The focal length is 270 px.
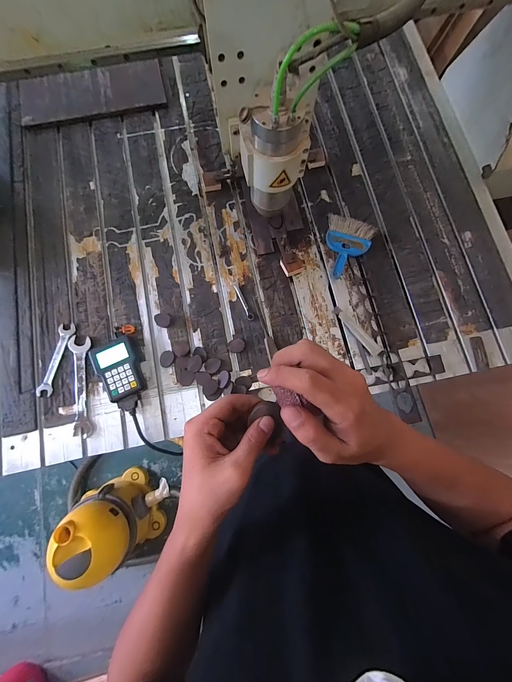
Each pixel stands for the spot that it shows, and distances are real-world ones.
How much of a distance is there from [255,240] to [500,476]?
0.70m

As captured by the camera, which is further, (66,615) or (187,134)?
(66,615)

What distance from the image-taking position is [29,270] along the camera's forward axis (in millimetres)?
750

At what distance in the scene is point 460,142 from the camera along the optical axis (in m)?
0.87

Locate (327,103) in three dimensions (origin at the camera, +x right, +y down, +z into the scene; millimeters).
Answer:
(233, -771, 871)

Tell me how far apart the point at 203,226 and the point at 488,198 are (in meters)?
0.85

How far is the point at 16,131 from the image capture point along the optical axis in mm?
849

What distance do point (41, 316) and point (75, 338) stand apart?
0.423ft

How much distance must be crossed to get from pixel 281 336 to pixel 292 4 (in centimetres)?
58.3

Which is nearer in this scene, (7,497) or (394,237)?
(394,237)

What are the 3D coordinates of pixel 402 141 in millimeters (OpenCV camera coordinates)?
(457, -624, 840)

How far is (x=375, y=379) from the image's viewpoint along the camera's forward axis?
69.5 cm

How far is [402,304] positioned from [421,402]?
92.2 centimetres

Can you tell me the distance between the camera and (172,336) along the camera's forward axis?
71.2 cm

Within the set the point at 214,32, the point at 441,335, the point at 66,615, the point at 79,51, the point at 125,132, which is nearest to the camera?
the point at 214,32

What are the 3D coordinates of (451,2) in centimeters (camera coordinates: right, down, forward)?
(38.2, -66.3, 52.6)

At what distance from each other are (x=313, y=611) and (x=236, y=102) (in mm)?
730

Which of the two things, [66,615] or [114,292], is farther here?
[66,615]

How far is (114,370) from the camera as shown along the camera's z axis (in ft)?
2.17

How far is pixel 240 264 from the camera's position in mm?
762

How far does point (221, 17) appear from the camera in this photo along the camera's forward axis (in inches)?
15.83

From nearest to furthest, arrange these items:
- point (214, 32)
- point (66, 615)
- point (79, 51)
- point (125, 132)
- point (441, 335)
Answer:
1. point (214, 32)
2. point (79, 51)
3. point (441, 335)
4. point (125, 132)
5. point (66, 615)

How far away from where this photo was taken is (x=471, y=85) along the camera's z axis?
804 mm
